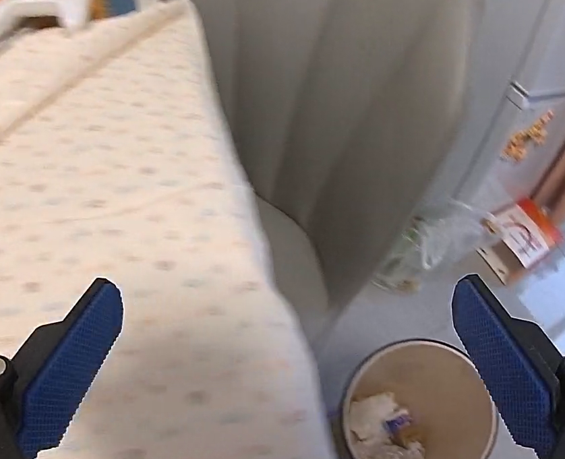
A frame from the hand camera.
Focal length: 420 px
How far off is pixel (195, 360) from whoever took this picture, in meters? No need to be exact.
Looks like 0.22 meters.
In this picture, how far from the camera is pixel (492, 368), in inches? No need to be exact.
Somewhere near 3 inches.
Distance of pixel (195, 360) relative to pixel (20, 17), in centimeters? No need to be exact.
It comes to 47 centimeters.
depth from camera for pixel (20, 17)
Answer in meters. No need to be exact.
The camera is 0.40 meters from pixel (20, 17).
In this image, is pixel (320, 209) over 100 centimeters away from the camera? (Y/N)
N
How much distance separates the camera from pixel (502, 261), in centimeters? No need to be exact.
I'd estimate 117 centimeters.
